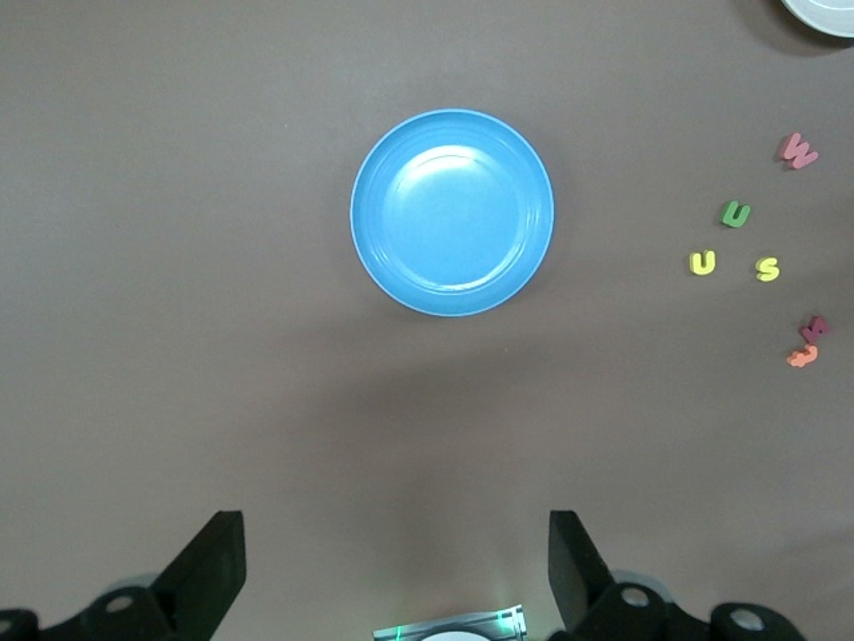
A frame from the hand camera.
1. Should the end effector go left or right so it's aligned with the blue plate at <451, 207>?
right
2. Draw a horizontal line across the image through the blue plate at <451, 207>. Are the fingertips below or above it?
below
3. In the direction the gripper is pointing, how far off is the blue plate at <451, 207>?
14.4 inches
